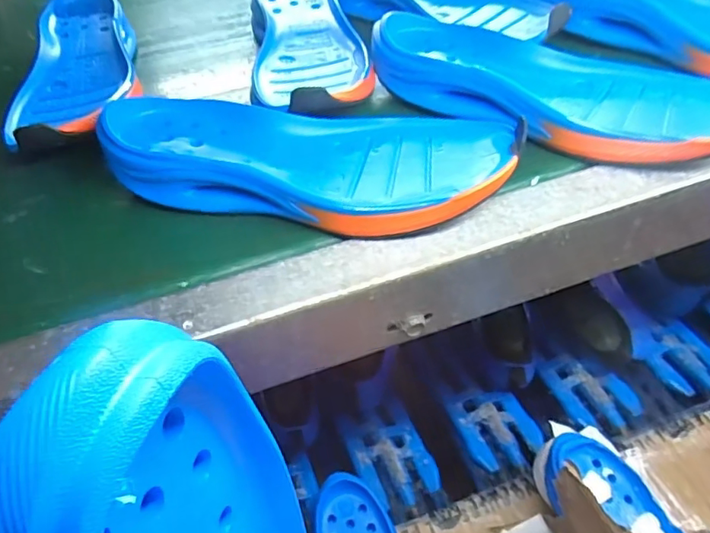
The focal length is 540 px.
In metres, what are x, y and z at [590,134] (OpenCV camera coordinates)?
(0.161, -0.091, 0.385)

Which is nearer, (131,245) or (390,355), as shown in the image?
(131,245)

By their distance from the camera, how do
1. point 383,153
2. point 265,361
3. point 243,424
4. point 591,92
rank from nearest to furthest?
point 243,424, point 265,361, point 383,153, point 591,92

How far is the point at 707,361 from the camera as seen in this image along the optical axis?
2.449 ft

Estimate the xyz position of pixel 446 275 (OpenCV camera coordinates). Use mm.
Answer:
(56, 5, 341)

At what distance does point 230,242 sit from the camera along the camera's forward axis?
341 mm

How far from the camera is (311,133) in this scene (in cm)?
38.7

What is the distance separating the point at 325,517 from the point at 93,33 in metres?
0.531

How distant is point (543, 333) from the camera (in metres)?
0.767

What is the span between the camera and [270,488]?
166 mm

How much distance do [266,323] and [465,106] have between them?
233 millimetres

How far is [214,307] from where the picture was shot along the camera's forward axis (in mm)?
303

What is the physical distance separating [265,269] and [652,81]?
0.324m

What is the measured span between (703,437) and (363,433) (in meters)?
0.382

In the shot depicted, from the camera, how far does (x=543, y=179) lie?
37.8cm

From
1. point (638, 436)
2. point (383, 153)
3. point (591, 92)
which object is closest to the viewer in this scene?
point (383, 153)

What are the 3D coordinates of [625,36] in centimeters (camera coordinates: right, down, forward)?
(23.6, -20.2, 49.4)

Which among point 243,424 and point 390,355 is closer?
point 243,424

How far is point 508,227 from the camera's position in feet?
1.131

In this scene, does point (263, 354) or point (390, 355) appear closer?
point (263, 354)

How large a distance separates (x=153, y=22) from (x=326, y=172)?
353 mm

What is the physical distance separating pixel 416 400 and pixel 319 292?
58.0cm

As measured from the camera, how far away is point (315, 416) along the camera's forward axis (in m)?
0.649
